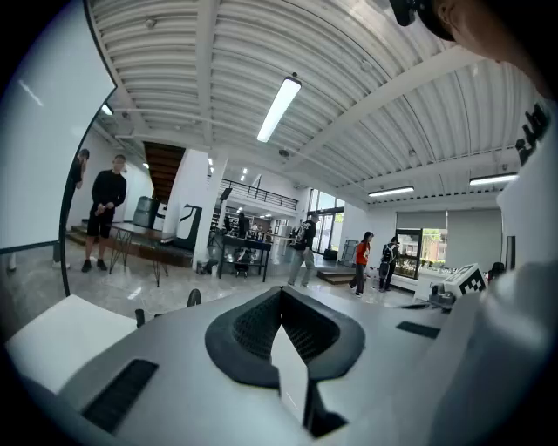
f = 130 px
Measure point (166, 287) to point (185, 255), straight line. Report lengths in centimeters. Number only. 103.8
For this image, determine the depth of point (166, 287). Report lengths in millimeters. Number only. 1478
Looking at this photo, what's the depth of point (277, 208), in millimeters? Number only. 5552
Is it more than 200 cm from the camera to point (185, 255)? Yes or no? yes
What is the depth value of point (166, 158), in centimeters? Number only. 284.2
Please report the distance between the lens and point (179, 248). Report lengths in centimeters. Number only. 259.4
